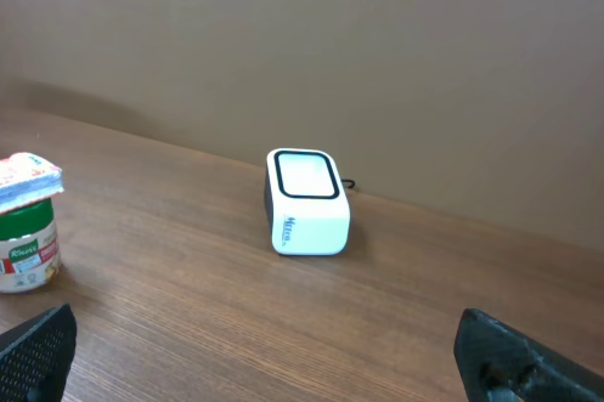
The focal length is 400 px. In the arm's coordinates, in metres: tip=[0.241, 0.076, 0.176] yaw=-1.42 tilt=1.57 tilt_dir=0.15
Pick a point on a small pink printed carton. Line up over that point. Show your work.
Small pink printed carton: pixel (0, 185)
Spot straight below the gripper: below the picture
Offset right in the picture ~ -0.201 m
Offset up in the picture ~ 0.207 m
Picture right, in the arm's axes = (cos(yaw), sin(yaw)) = (cos(-1.42), sin(-1.42)) = (0.150, -0.989)
Picture up, in the arm's axes = (-sin(yaw), cos(yaw)) = (0.989, 0.150)
Move = offset right * picture right + offset up * picture up = -0.201 * (0.150, -0.989) + 0.207 * (0.989, 0.150) = (0.175, 0.230) m
Target = tip + move = (0.241, 0.076) + (0.175, 0.230) = (0.416, 0.306) m
Length of the move = sqrt(0.175**2 + 0.230**2) = 0.289 m
Already lined up (within 0.02 m)? 0.289 >= 0.02, so no
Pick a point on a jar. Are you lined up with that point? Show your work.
Jar: pixel (15, 237)
Spot straight below the gripper: below the picture
Offset right in the picture ~ -0.199 m
Offset up in the picture ~ 0.209 m
Picture right, in the arm's axes = (cos(yaw), sin(yaw)) = (cos(-1.42), sin(-1.42)) = (0.150, -0.989)
Picture up, in the arm's axes = (-sin(yaw), cos(yaw)) = (0.989, 0.150)
Move = offset right * picture right + offset up * picture up = -0.199 * (0.150, -0.989) + 0.209 * (0.989, 0.150) = (0.177, 0.228) m
Target = tip + move = (0.241, 0.076) + (0.177, 0.228) = (0.418, 0.304) m
Length of the move = sqrt(0.177**2 + 0.228**2) = 0.289 m
Lined up (within 0.02 m)? 0.289 >= 0.02, so no
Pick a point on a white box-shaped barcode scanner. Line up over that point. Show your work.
White box-shaped barcode scanner: pixel (306, 202)
Spot straight below the gripper: below the picture
Offset right in the picture ~ 0.059 m
Offset up in the picture ~ 0.325 m
Picture right, in the arm's axes = (cos(yaw), sin(yaw)) = (cos(-1.42), sin(-1.42)) = (0.150, -0.989)
Picture up, in the arm's axes = (-sin(yaw), cos(yaw)) = (0.989, 0.150)
Move = offset right * picture right + offset up * picture up = 0.059 * (0.150, -0.989) + 0.325 * (0.989, 0.150) = (0.330, -0.010) m
Target = tip + move = (0.241, 0.076) + (0.330, -0.010) = (0.571, 0.066) m
Length of the move = sqrt(0.330**2 + (-0.010)**2) = 0.330 m
Already lined up (within 0.02 m)? 0.330 >= 0.02, so no
